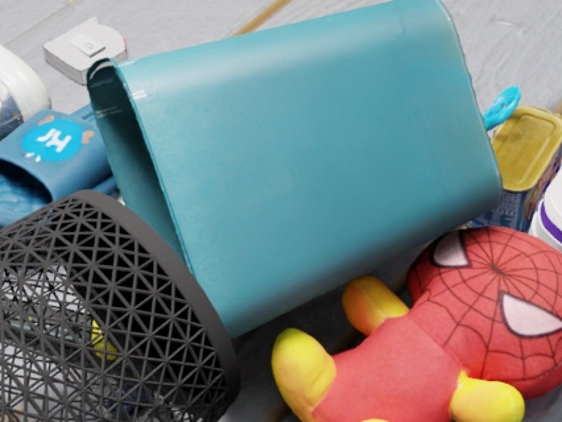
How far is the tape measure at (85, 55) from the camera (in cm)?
107.6
